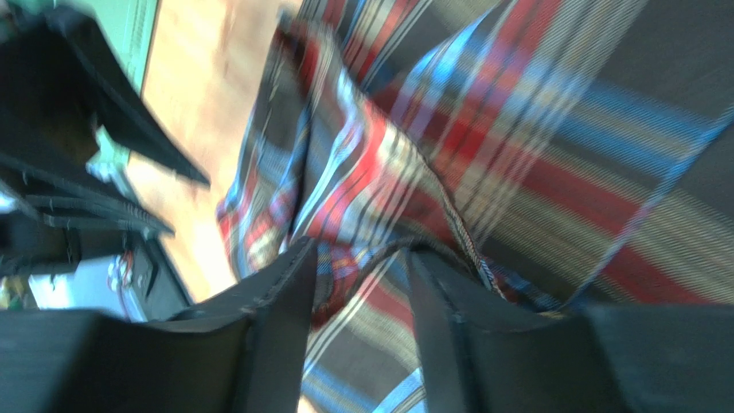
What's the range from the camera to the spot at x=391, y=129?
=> Approximately 0.189 meters.
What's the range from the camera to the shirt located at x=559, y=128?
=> Approximately 0.155 meters.
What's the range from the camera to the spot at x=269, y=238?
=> Approximately 0.275 meters.
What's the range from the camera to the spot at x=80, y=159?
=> Approximately 0.248 meters.
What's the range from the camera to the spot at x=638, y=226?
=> Approximately 0.142 meters.
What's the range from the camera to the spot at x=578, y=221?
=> Approximately 0.155 meters.
